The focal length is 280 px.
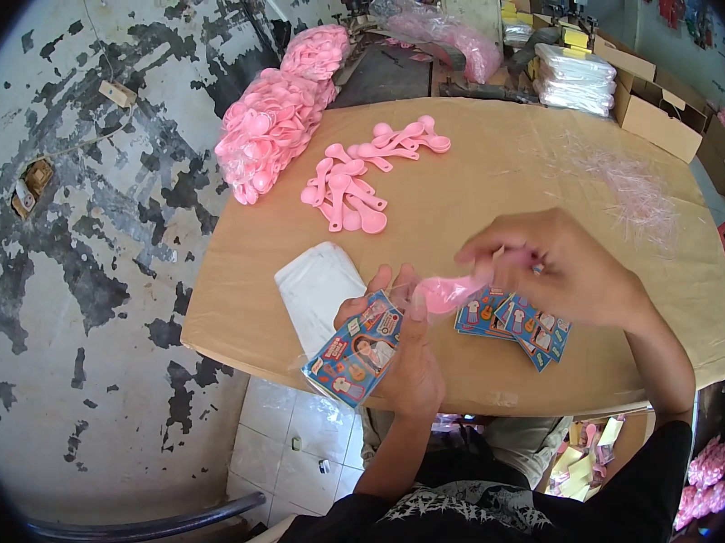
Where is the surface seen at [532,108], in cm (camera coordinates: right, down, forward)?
(38.2, -36.6, 46.0)

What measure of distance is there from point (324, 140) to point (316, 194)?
0.534 feet

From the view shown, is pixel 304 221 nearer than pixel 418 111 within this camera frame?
Yes

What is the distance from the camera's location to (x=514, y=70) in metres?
0.457

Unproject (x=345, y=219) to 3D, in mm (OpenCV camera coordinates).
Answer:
(-26, -81, 424)

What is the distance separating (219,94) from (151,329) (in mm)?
1026

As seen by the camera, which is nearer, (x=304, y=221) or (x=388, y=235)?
(x=388, y=235)

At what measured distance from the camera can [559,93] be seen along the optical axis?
0.432m

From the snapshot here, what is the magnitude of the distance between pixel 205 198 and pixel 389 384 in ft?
3.605

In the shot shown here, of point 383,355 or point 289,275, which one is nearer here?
point 383,355

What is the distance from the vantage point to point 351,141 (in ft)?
1.679

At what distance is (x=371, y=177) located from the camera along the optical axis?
45.7 cm

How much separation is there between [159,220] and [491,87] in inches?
43.89

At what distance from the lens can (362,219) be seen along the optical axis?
1.310 ft

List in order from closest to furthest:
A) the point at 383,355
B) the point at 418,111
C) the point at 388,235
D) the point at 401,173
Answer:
the point at 383,355 < the point at 388,235 < the point at 401,173 < the point at 418,111

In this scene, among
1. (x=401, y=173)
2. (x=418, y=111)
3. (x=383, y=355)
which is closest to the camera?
(x=383, y=355)

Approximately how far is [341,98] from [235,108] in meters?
0.317

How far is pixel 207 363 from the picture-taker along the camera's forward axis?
1.056 metres

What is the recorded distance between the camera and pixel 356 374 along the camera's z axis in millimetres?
224

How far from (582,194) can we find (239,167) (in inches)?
22.92

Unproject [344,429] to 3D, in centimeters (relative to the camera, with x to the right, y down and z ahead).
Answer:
(-8.2, 69.0, 107.0)

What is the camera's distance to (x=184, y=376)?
36.48 inches

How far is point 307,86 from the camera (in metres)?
0.493
